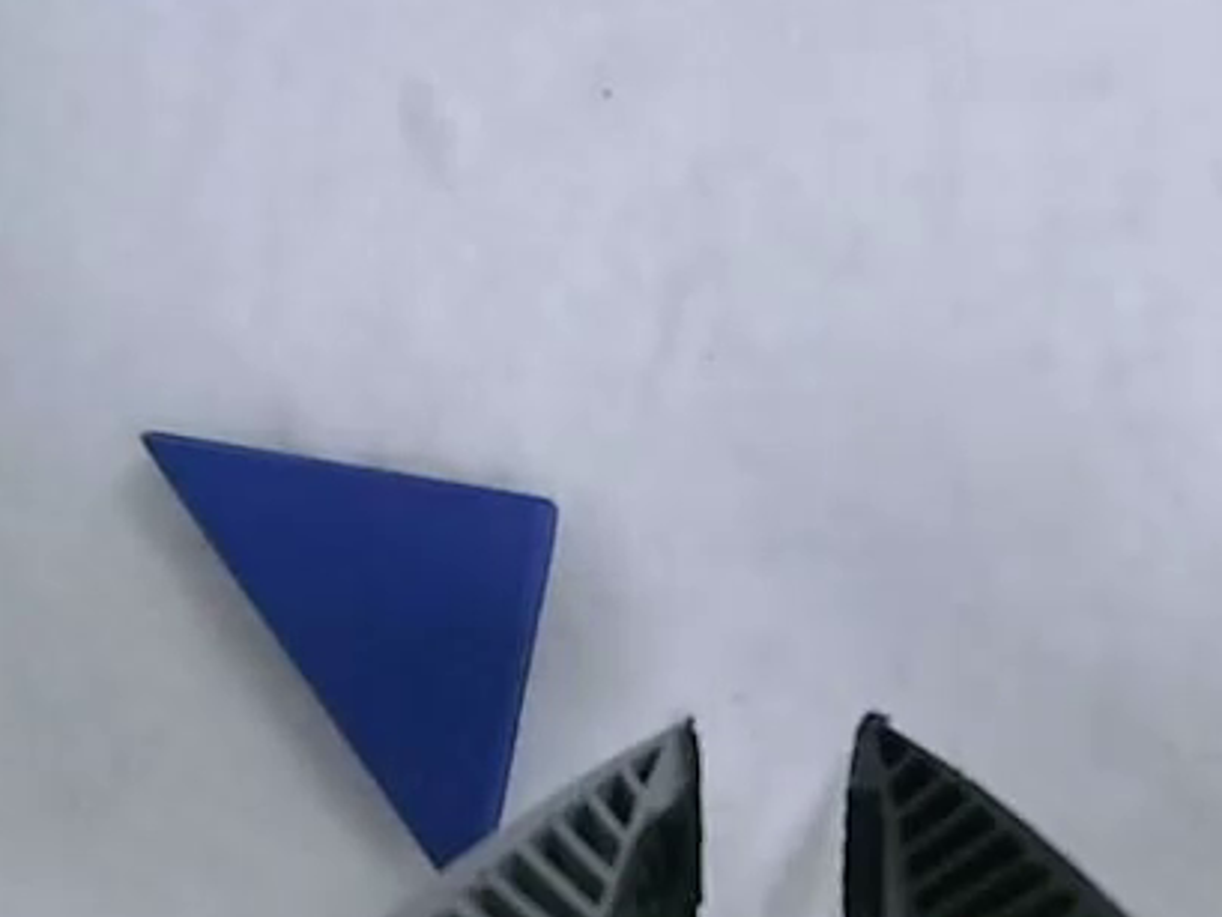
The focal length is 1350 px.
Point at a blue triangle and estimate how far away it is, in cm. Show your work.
Pixel: (377, 607)
Opposite edges: (289, 654), (522, 492)
Size in the image = √((522 − 289)² + (654 − 492)²) = 284 px
Real size ≈ 3.1 cm
Depth = focal length × real size ÷ size in the image = 1350 × 3.1 ÷ 284 = 14.7 cm
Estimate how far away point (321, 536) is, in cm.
14.7
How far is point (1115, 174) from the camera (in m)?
0.162
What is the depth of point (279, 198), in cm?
15.7
